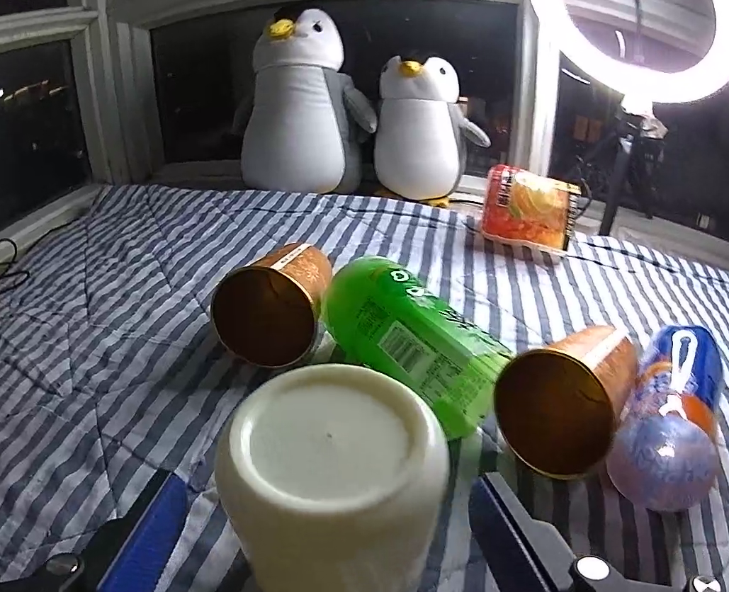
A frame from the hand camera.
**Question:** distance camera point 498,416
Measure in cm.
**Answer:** about 23.5 centimeters

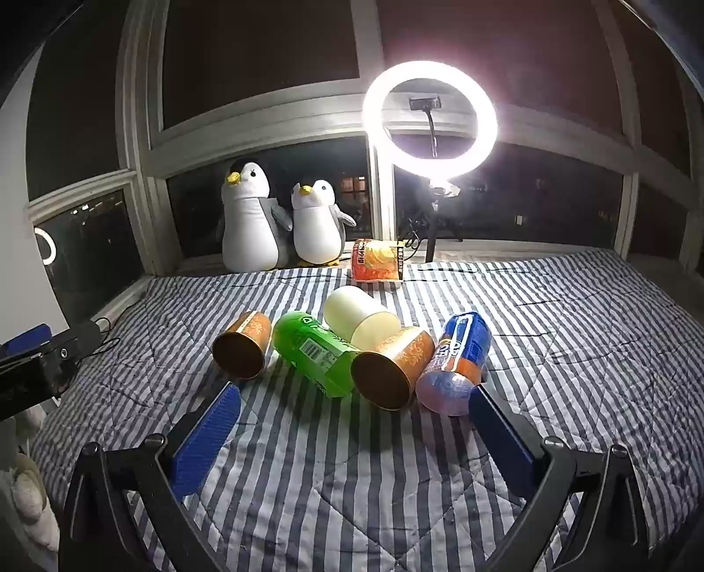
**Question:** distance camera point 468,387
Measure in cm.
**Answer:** about 23.9 centimeters

